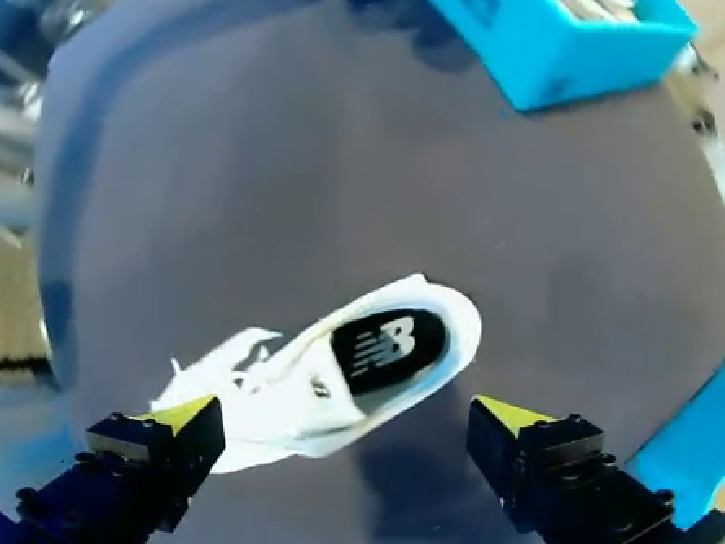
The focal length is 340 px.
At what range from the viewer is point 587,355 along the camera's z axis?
282 mm

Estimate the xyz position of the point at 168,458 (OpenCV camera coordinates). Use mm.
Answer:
(-48, 47, 67)

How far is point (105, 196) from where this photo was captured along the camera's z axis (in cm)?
32.9

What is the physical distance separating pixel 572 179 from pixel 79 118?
671mm

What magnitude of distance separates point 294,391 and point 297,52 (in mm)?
359

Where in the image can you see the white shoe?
(341, 373)

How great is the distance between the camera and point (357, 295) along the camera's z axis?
30.0cm

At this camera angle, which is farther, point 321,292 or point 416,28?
point 416,28

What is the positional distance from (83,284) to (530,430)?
0.45 metres

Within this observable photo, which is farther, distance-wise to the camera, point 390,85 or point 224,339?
point 390,85

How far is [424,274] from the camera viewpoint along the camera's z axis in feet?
0.98

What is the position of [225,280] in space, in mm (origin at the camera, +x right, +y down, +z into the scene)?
(-129, 8, 307)

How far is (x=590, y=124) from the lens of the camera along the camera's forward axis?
0.31m

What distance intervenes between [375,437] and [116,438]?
25.9 cm

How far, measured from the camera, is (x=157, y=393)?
296 mm

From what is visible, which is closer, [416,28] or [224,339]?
[224,339]

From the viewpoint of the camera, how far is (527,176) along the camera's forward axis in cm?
30.5

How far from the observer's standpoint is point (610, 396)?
0.28 m
